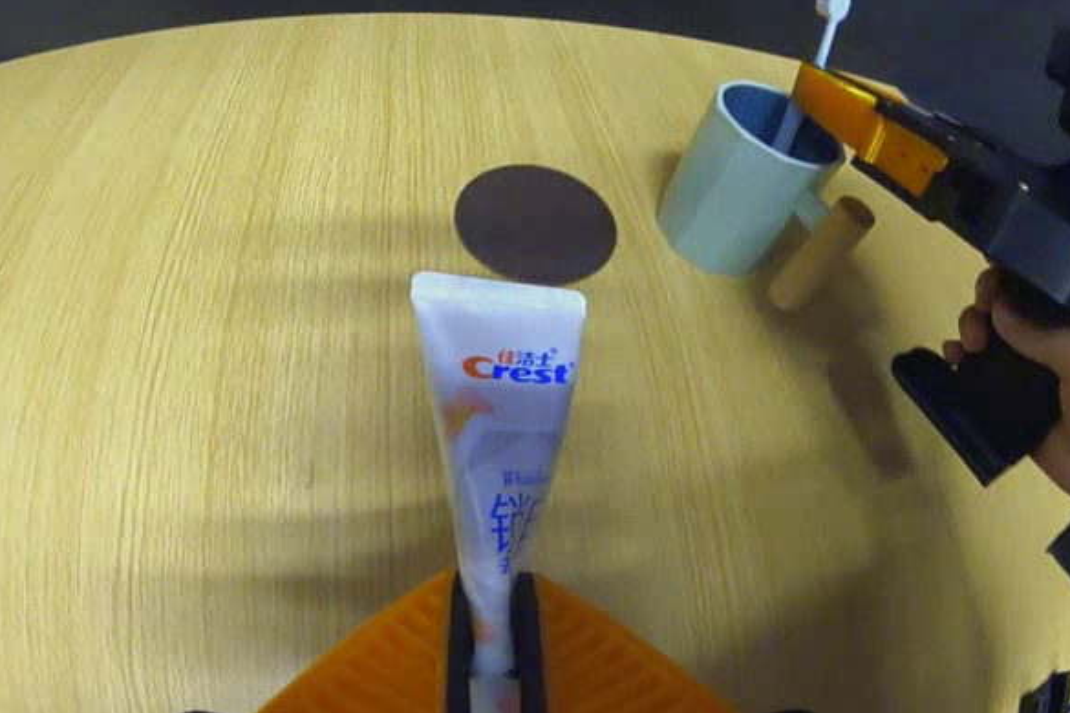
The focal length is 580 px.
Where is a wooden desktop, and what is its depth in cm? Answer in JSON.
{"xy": [110, 392], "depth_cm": 25.0}
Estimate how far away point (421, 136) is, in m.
0.377
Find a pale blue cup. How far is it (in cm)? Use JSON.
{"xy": [734, 191], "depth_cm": 30.1}
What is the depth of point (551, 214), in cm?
35.0
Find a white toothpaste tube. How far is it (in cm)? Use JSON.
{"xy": [500, 392], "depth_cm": 11.7}
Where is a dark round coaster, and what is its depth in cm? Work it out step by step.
Position in the image: (535, 223)
Endpoints: (453, 212), (616, 236)
Apparent span = sqrt((616 - 453)**2 + (236 - 212)**2) = 165 px
Physical span ~ 10.0 cm
Depth = focal length * physical span / apparent span = 580 * 10.0 / 165 = 35.2 cm
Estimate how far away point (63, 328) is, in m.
0.265
